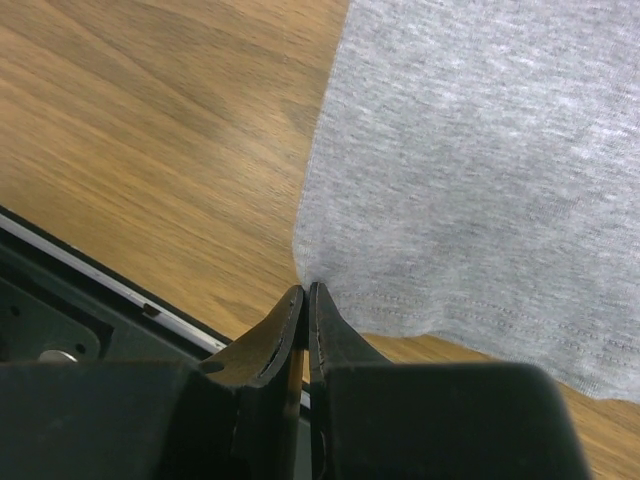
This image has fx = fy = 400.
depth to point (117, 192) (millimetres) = 178
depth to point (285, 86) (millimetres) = 149
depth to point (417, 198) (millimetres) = 153
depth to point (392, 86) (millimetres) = 142
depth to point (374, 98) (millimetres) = 144
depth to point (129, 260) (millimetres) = 190
